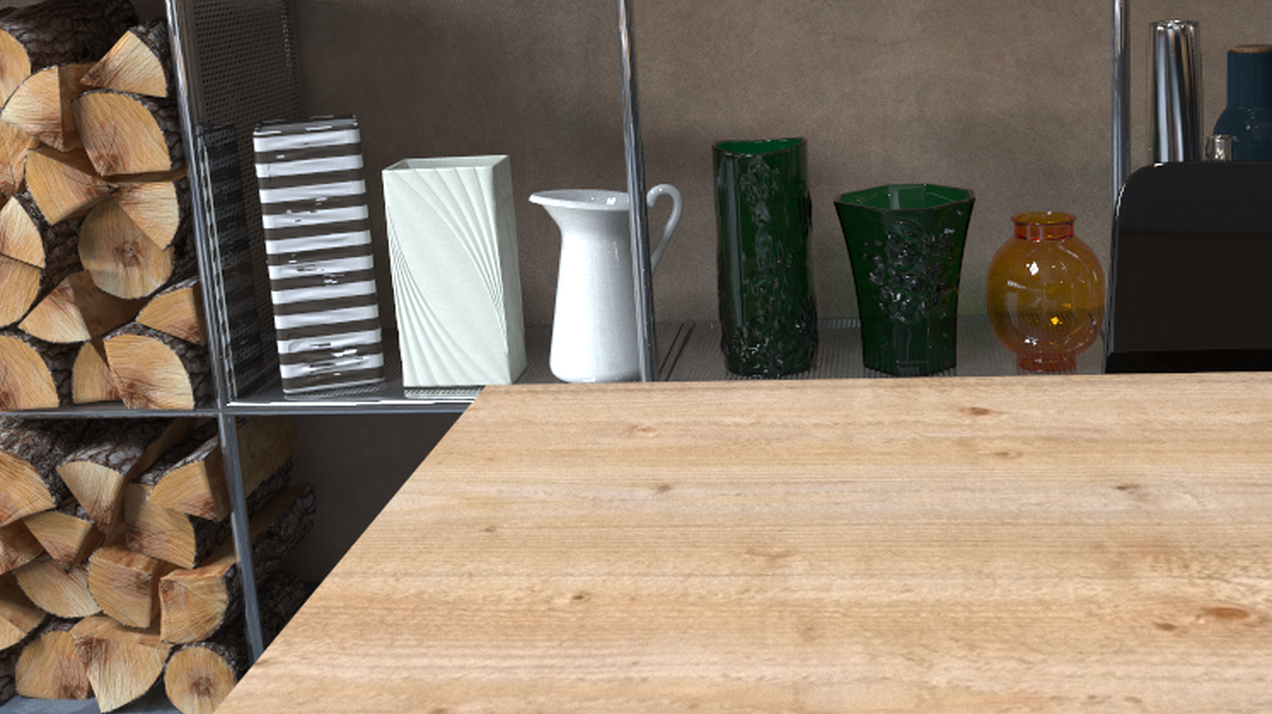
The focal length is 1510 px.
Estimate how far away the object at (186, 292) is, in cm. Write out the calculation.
Edge pixels: (137, 318), (258, 317)
Physical size ≈ 16.7 cm
Apparent size = √((258 - 137)² + (318 - 317)²) = 121 px
Depth = focal length · physical size / apparent size = 1510 · 16.7 / 121 = 208.4 cm
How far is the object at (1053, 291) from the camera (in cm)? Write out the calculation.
Edge pixels: (1045, 211), (1045, 373)
Physical size ≈ 20.2 cm
Apparent size = 373 - 211 = 162 px
Depth = focal length · physical size / apparent size = 1510 · 20.2 / 162 = 188.3 cm
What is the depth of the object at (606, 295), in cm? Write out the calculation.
Edge pixels: (606, 190), (606, 381)
Physical size ≈ 25.1 cm
Apparent size = 381 - 190 = 191 px
Depth = focal length · physical size / apparent size = 1510 · 25.1 / 191 = 198.4 cm
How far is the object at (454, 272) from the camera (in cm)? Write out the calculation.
Edge pixels: (446, 157), (464, 388)
Physical size ≈ 30.3 cm
Apparent size = √((464 - 446)² + (388 - 157)²) = 232 px
Depth = focal length · physical size / apparent size = 1510 · 30.3 / 232 = 197.2 cm
